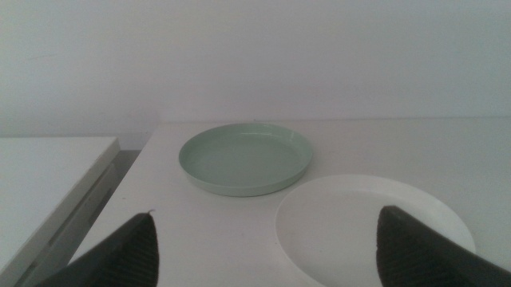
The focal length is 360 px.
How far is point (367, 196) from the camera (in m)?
0.44
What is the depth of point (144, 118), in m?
0.66
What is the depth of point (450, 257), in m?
0.08
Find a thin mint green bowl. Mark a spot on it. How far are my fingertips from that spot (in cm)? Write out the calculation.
Where the fingertips would meet: at (267, 237), depth ≈ 11.9 cm
Thin mint green bowl: at (243, 159), depth ≈ 53.4 cm
Ahead = object depth - fingertip depth = 53.4 - 11.9 = 41.5 cm
Right of the fingertips ≈ -2.1 cm
Down from the fingertips ≈ -0.7 cm
Straight-line distance = sqrt(ahead^2 + right^2 + down^2) = sqrt(41.5^2 + (-2.1)^2 + (-0.7)^2) = 41.6 cm
